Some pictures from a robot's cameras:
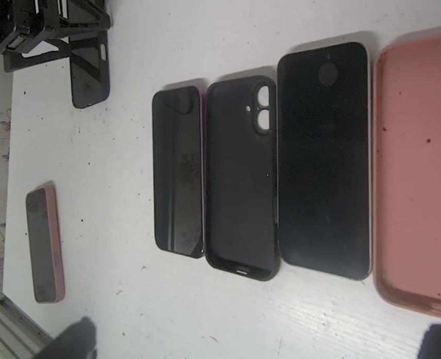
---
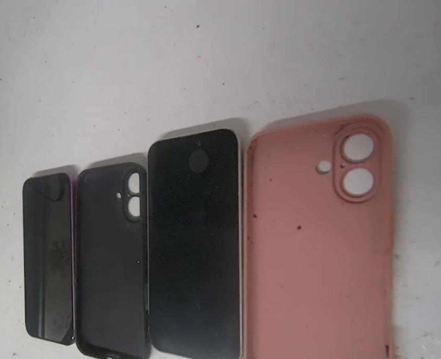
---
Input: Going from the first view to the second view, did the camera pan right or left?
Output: right
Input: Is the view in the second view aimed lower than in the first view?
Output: no
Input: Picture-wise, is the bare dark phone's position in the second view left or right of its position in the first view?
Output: left
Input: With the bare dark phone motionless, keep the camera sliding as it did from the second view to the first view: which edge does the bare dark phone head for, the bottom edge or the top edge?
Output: the top edge
